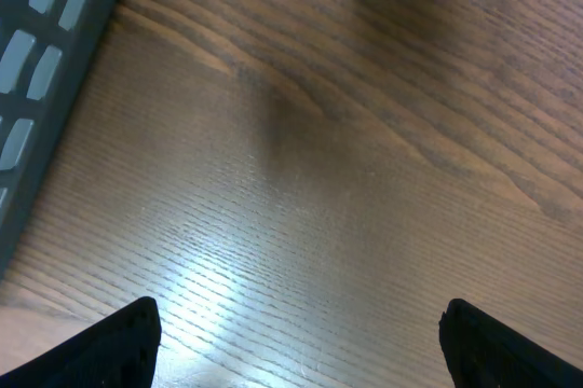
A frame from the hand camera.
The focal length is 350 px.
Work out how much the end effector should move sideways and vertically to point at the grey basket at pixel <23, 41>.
11.0 cm left, 6.6 cm up
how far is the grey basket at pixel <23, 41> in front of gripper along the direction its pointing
8.2 cm
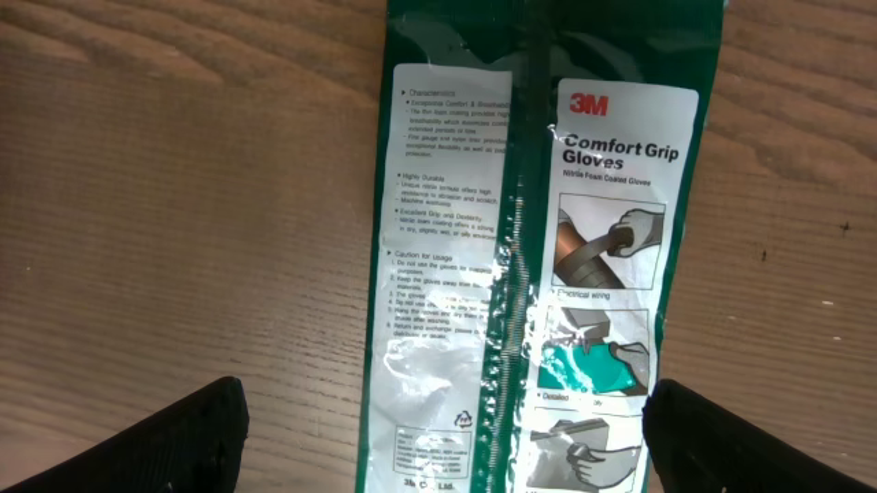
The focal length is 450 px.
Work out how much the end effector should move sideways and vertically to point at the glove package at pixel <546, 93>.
4.3 cm right, 4.9 cm up
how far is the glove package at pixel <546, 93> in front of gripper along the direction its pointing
11.8 cm
